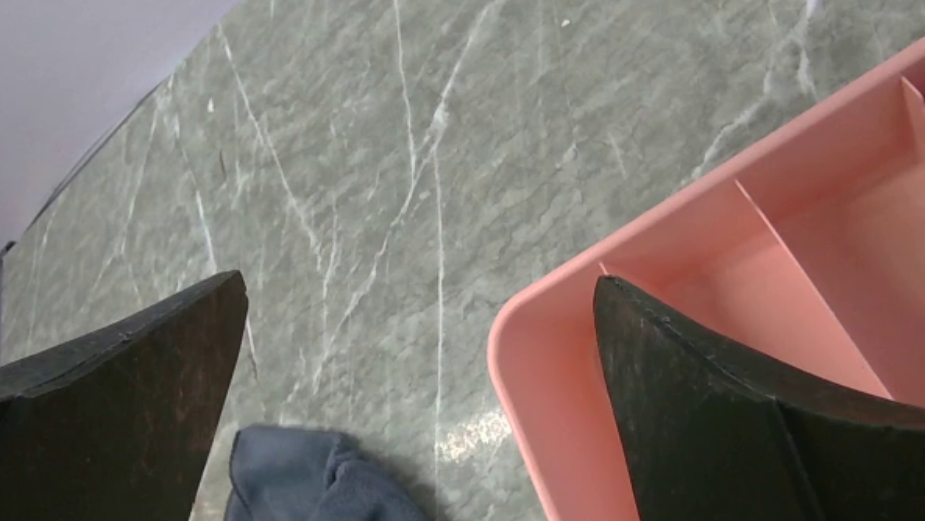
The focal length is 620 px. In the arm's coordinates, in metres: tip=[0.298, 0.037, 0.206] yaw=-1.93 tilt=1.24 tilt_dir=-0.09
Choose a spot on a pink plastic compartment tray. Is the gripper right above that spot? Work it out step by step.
Pink plastic compartment tray: at (791, 248)
Spot straight below the gripper: (681, 336)
Offset right in the image ≈ 0.053 m
Offset up in the image ≈ 0.034 m
Image right, in the arm's axes = (cos(yaw), sin(yaw)) = (cos(-1.93), sin(-1.93)) = (-0.352, -0.936)
Image up, in the arm's axes = (-sin(yaw), cos(yaw)) = (0.936, -0.352)
Move = offset right × image right + offset up × image up = 0.053 × (-0.352, -0.936) + 0.034 × (0.936, -0.352) = (0.013, -0.062) m
Goal = tip + move = (0.298, 0.037) + (0.013, -0.062) = (0.311, -0.025) m
Distance to move = √(0.013² + (-0.062)²) = 0.063 m
Lined up (within 0.02 m)? 0.063 ≥ 0.02, so no
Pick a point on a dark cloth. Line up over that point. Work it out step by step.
Dark cloth: at (317, 517)
Spot straight below the gripper: (681, 336)
Offset right in the image ≈ -0.210 m
Offset up in the image ≈ -0.101 m
Image right, in the arm's axes = (cos(yaw), sin(yaw)) = (cos(-1.93), sin(-1.93)) = (-0.352, -0.936)
Image up, in the arm's axes = (-sin(yaw), cos(yaw)) = (0.936, -0.352)
Move = offset right × image right + offset up × image up = -0.210 × (-0.352, -0.936) + (-0.101) × (0.936, -0.352) = (-0.021, 0.232) m
Goal = tip + move = (0.298, 0.037) + (-0.021, 0.232) = (0.277, 0.269) m
Distance to move = √((-0.021)² + 0.232²) = 0.233 m
Lined up before moving (within 0.02 m)? 0.233 ≥ 0.02, so no
